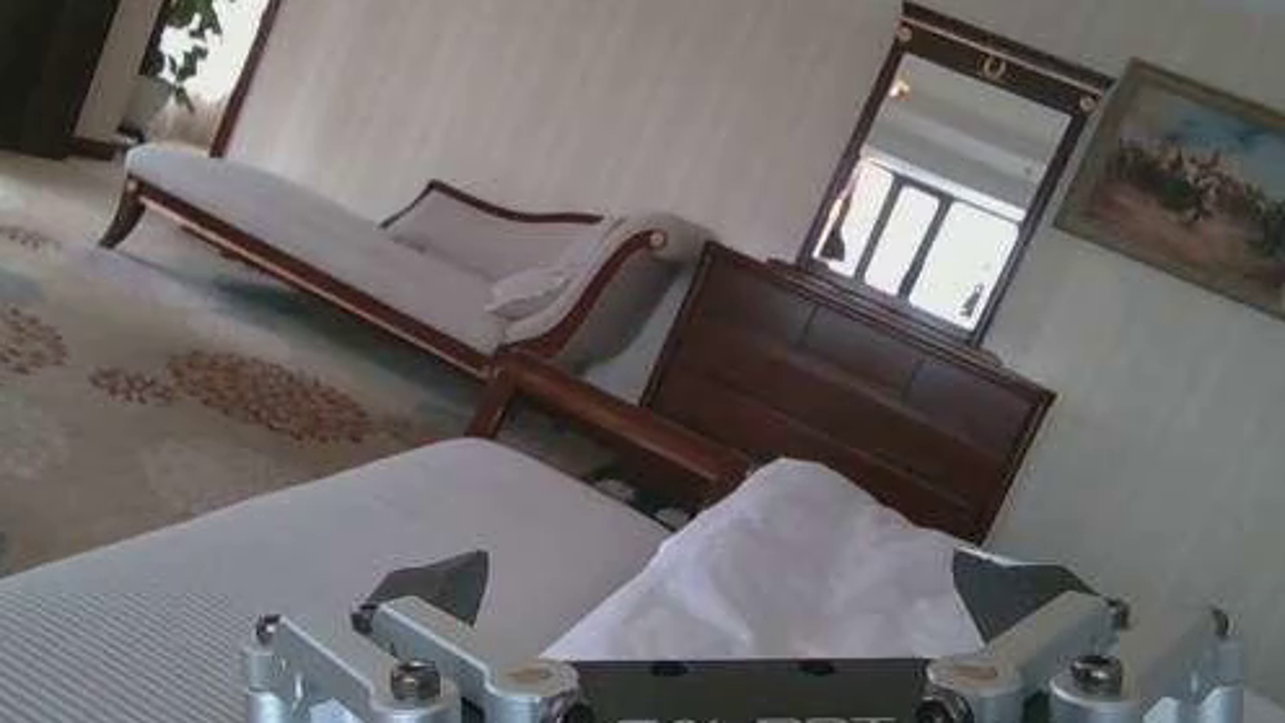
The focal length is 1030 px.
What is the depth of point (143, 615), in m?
0.866
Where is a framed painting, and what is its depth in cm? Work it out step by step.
Position in the image: (1213, 187)
Endpoints: (1179, 276), (1250, 101)
Span in the image = sqrt((1250 - 1179)^2 + (276 - 101)^2) = 189 px
Real span ≈ 61.1 cm
Depth = focal length * real span / span in the image = 1030 * 61.1 / 189 = 333.0 cm
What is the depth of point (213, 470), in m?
2.222
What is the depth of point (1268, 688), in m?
3.358
